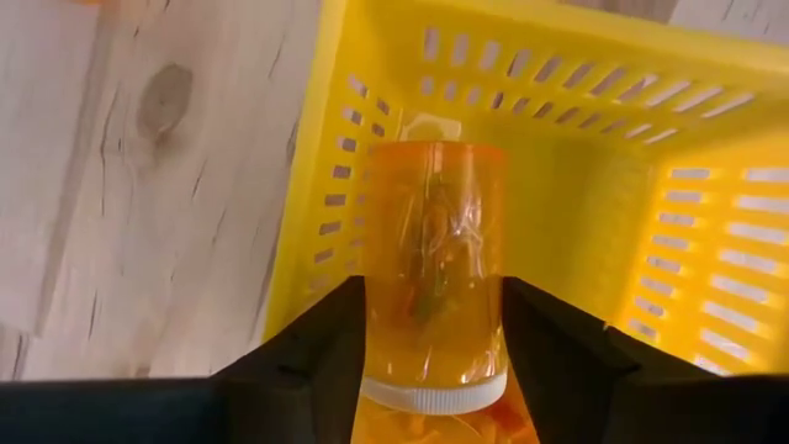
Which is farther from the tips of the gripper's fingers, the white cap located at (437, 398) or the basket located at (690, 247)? the basket
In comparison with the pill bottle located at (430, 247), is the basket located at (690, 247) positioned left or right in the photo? right
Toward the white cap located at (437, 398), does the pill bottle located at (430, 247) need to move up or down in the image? down
